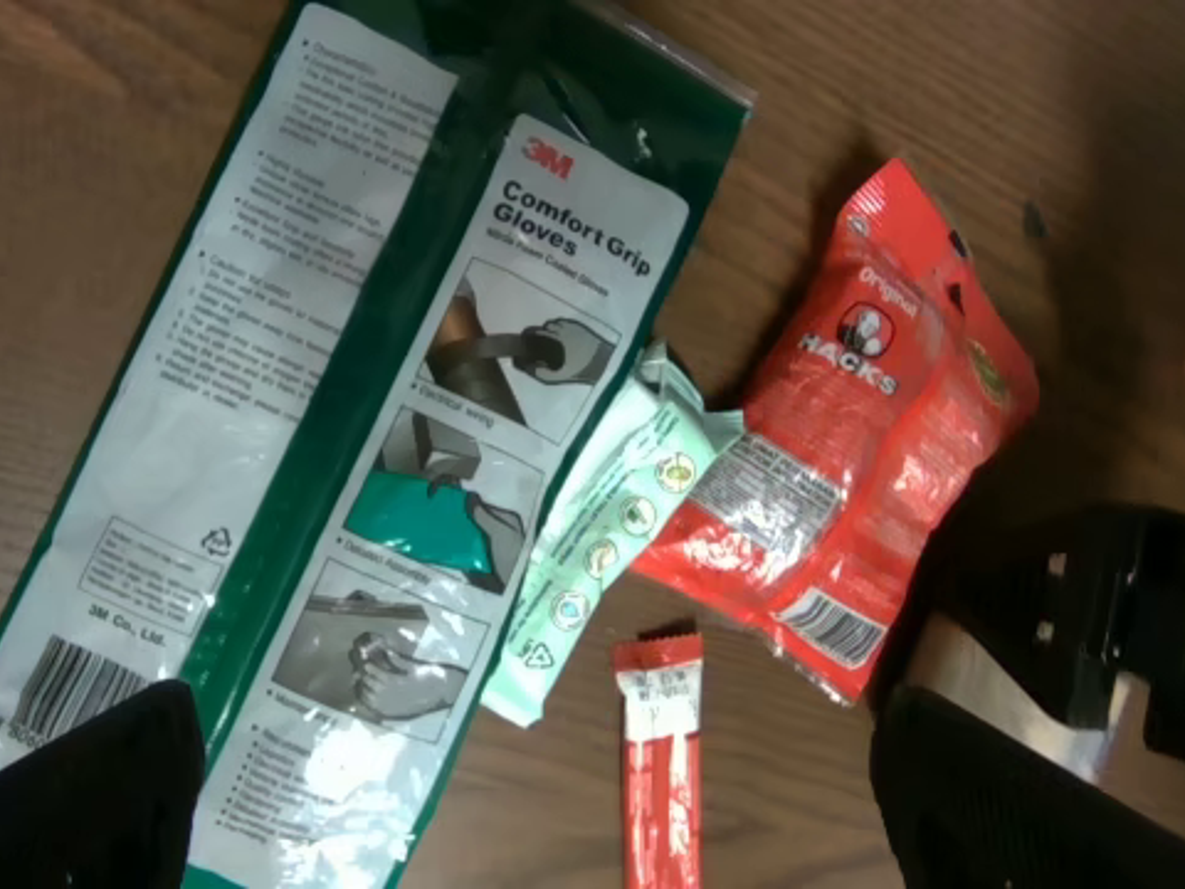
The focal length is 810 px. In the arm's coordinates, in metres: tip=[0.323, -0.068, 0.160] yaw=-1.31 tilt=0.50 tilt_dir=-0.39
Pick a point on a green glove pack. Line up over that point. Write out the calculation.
Green glove pack: pixel (480, 144)
Where the gripper would land: (374, 533)
Gap right in the picture ≈ 0.032 m
Gap up in the picture ≈ 0.113 m
Picture right, in the arm's axes = (cos(yaw), sin(yaw)) = (cos(-1.31), sin(-1.31)) = (0.258, -0.966)
Picture up, in the arm's axes = (-sin(yaw), cos(yaw)) = (0.966, 0.258)
Move = gap right × picture right + gap up × picture up = 0.032 × (0.258, -0.966) + 0.113 × (0.966, 0.258) = (0.117, -0.002) m
New position = tip + move = (0.323, -0.068) + (0.117, -0.002) = (0.440, -0.070) m
Length of the move = √(0.117² + (-0.002)²) = 0.117 m
Lined up to begin with (within 0.02 m)? 0.117 ≥ 0.02, so no
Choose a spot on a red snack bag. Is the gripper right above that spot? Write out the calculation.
Red snack bag: pixel (889, 396)
Where the gripper would land: (374, 533)
Gap right in the picture ≈ 0.166 m
Gap up in the picture ≈ 0.040 m
Picture right, in the arm's axes = (cos(yaw), sin(yaw)) = (cos(-1.31), sin(-1.31)) = (0.258, -0.966)
Picture up, in the arm's axes = (-sin(yaw), cos(yaw)) = (0.966, 0.258)
Move = gap right × picture right + gap up × picture up = 0.166 × (0.258, -0.966) + 0.040 × (0.966, 0.258) = (0.081, -0.150) m
New position = tip + move = (0.323, -0.068) + (0.081, -0.150) = (0.404, -0.218) m
Length of the move = √(0.081² + (-0.150)²) = 0.170 m
Lined up (within 0.02 m)? 0.170 ≥ 0.02, so no
